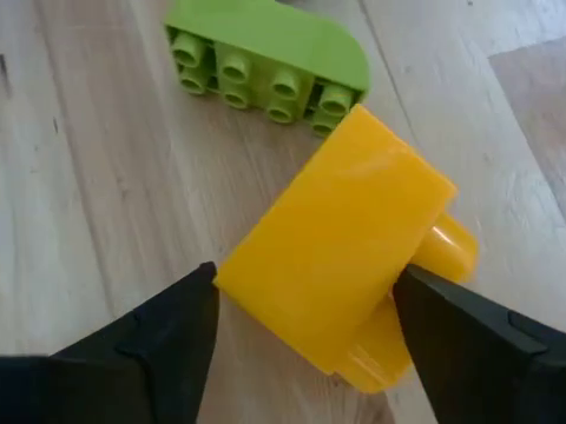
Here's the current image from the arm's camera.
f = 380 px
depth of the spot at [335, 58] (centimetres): 10.7
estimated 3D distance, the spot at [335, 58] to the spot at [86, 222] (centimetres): 9.2
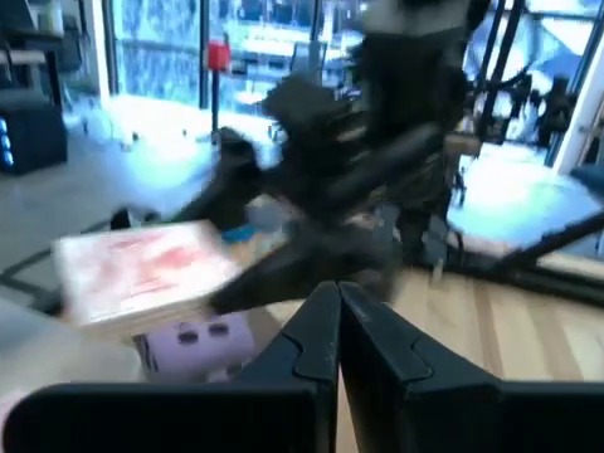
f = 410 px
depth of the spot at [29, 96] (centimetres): 335.0
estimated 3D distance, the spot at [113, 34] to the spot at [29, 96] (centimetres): 174.3
